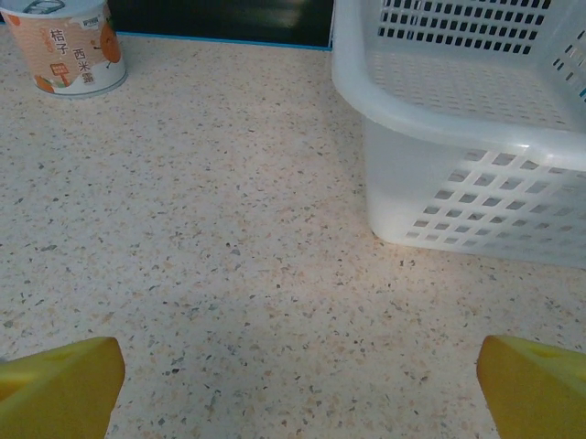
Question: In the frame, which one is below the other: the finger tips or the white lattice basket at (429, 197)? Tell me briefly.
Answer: The finger tips appear below the white lattice basket at (429, 197) in the frame.

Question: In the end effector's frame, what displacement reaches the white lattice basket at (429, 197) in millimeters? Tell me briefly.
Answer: Should be 61mm right, 10mm up and 85mm forward.

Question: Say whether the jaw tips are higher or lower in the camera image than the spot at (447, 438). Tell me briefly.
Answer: The jaw tips are higher in the camera image.

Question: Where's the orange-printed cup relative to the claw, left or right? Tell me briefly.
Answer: My answer: left.

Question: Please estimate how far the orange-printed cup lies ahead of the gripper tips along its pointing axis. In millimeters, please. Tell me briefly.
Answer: Still 228mm.

